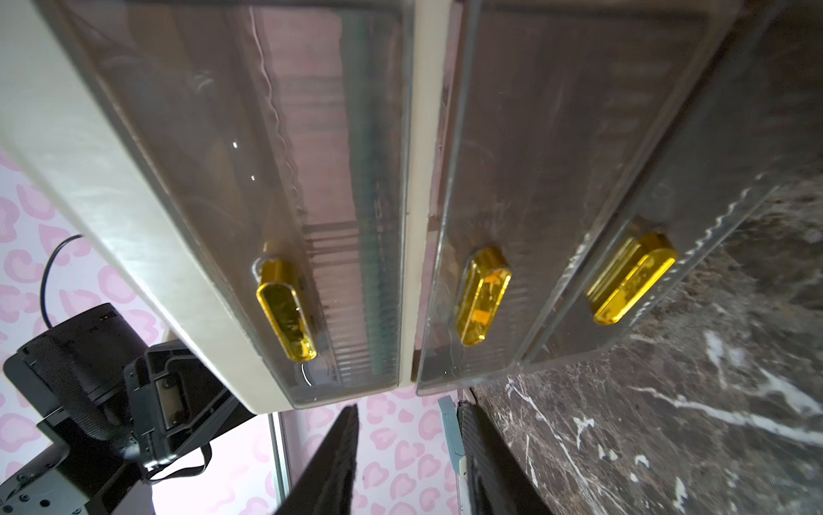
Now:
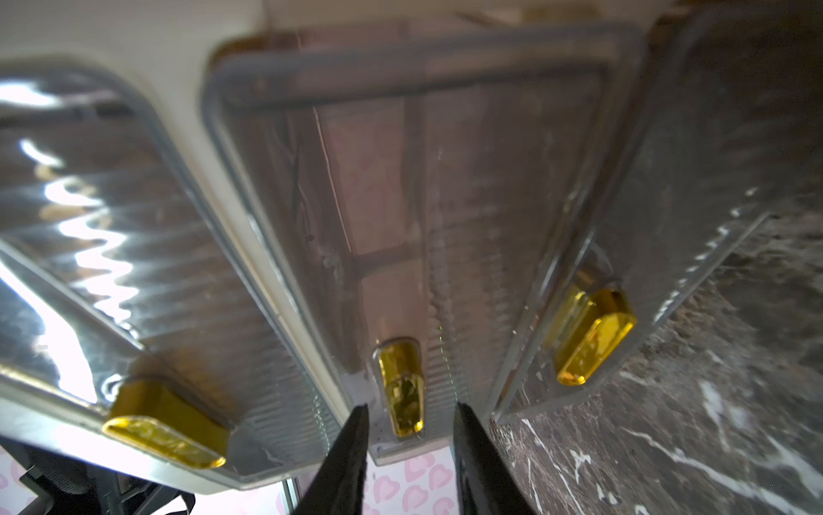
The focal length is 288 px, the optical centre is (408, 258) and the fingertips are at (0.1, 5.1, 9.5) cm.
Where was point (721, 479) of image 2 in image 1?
[717, 414]
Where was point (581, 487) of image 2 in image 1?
[582, 451]
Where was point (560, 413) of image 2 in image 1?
[566, 384]
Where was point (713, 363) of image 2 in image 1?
[718, 313]
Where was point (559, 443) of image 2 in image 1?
[562, 413]
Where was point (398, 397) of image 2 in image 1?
[482, 293]
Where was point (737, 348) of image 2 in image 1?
[739, 298]
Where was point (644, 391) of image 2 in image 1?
[652, 348]
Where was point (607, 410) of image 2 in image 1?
[614, 372]
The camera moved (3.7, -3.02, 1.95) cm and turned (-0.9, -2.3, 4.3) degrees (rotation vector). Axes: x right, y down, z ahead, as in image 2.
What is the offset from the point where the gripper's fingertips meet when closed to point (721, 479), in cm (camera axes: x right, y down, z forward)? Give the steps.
In image 1: (717, 414)
Lens distortion: small
Corrected for the turn = (717, 414) rotated by (0.9, 2.3, -4.3) degrees = (752, 390)
Parallax in y = 390 - 479 = -89 px
Pixels from centre = 390 - 258 = 132 px
Depth = (focal length * move down - pixels from centre * move ahead) / parallax = (288 * (-3.02) - 132 * 1.95) / (-89) = (-869.76 - 257.4) / (-89) = -1127.16 / (-89) = 12.7 cm
Right of the camera ≈ 13.9 cm
Down from the camera ≈ 9.1 cm
Offset = (right, down, depth) - fingertips = (13.9, 9.1, 12.7) - (0.1, 5.1, 9.5) = (13.8, 4.0, 3.2) cm
Between the fingers? no
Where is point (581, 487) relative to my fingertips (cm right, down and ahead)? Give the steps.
In image 1: (582, 451)
Lens distortion: small
Corrected for the turn = (582, 451) rotated by (0.9, 2.3, -4.3) degrees = (611, 435)
Parallax in y = 435 - 487 = -52 px
Pixels from centre = 435 - 258 = 177 px
Depth = (focal length * move down - pixels from centre * move ahead) / parallax = (288 * (-3.02) - 177 * 1.95) / (-52) = (-869.76 - 345.15) / (-52) = -1214.91 / (-52) = 23.4 cm
Right of the camera ≈ 14.1 cm
Down from the camera ≈ 17.4 cm
Offset = (right, down, depth) - fingertips = (14.1, 17.4, 23.4) - (0.1, 5.1, 9.5) = (14.0, 12.3, 13.9) cm
Between the fingers? no
